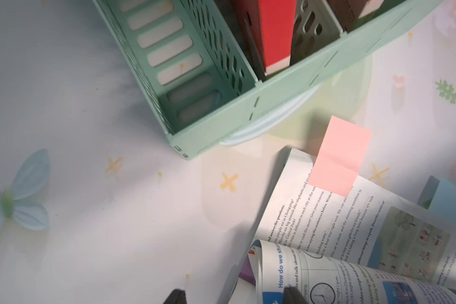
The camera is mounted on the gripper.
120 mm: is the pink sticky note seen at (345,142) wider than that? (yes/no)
No
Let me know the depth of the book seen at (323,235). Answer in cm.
24.8 cm
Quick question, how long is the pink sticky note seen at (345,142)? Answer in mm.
84 mm
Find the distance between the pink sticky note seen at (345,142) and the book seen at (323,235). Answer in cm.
11.0 cm
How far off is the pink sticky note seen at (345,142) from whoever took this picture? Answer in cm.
25.4 cm
